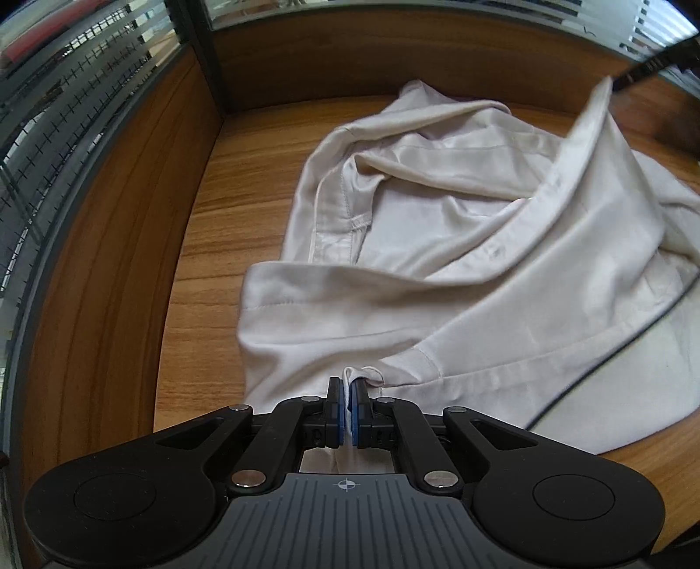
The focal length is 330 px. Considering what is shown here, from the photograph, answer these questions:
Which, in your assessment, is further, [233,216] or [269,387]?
[233,216]

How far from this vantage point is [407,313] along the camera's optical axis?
0.19m

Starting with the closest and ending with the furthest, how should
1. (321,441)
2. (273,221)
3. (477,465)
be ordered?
(477,465) < (321,441) < (273,221)

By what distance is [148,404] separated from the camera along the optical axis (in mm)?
205

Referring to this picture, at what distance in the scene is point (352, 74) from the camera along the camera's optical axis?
314mm

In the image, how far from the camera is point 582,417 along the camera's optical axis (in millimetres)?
159

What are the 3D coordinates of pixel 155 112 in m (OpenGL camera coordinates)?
(-0.175, 0.167, -0.213)

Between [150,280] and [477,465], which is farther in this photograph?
[150,280]

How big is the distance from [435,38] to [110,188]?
1.168ft

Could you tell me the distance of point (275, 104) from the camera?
341mm

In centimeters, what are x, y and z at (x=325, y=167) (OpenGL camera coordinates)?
(-2.5, 11.8, -27.0)

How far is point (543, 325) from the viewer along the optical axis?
17.7cm

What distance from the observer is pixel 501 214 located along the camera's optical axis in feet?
0.74

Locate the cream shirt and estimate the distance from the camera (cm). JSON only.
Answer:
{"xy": [503, 272], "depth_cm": 18.7}

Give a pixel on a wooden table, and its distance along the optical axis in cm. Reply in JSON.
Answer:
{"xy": [206, 228], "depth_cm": 26.7}

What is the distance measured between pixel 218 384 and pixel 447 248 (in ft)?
0.62

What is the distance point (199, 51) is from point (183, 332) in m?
0.31

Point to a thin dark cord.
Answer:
[613,355]

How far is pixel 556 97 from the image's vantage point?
1.027ft

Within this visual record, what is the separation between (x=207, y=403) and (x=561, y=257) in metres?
0.27
